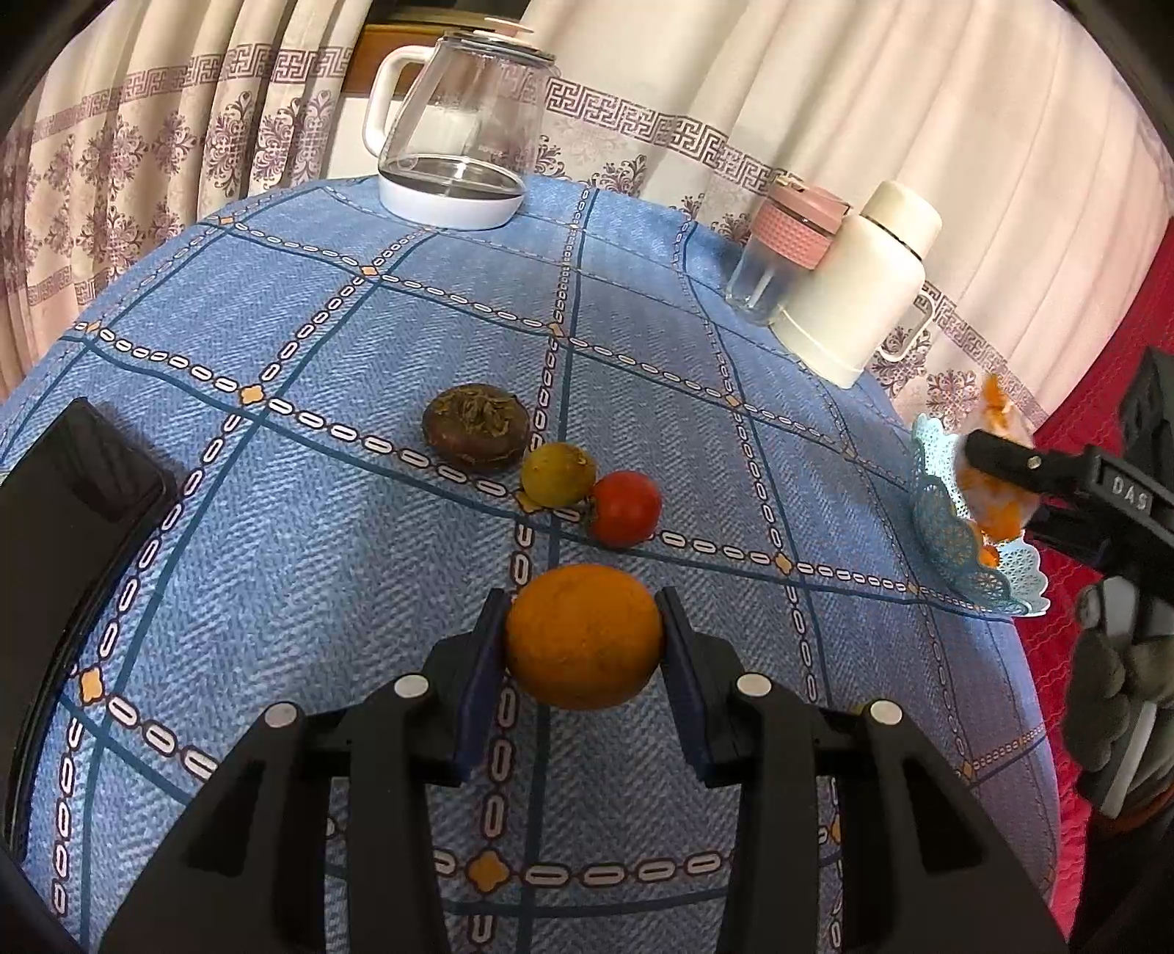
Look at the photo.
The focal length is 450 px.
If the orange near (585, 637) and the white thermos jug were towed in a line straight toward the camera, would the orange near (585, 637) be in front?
yes
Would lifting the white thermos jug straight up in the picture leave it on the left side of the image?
no
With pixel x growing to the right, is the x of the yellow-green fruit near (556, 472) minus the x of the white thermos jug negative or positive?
negative
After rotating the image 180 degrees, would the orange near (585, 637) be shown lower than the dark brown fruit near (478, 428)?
no
